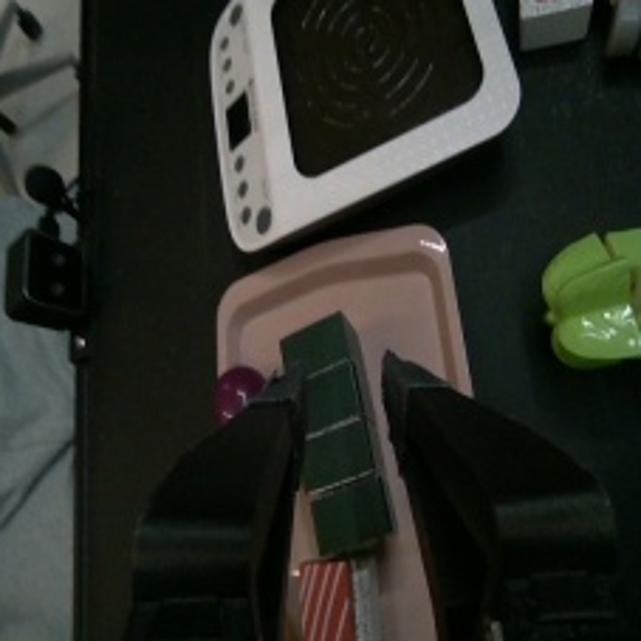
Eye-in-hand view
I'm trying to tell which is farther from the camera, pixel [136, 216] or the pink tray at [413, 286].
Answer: Pixel [136, 216] is deeper.
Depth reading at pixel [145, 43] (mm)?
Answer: Depth: 403 millimeters.
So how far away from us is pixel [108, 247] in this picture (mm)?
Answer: I'd estimate 360 millimeters.
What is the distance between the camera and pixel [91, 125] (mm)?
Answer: That's 404 millimeters.
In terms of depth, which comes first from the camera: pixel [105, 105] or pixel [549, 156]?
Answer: Pixel [549, 156], by the look of it.
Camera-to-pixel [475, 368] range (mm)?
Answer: I'd estimate 239 millimeters.
